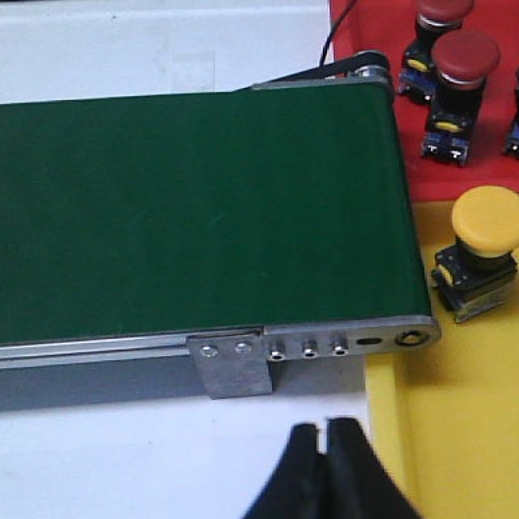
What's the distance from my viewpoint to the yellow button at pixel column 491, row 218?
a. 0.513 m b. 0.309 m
b

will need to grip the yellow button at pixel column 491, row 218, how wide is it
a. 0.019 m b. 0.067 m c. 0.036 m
c

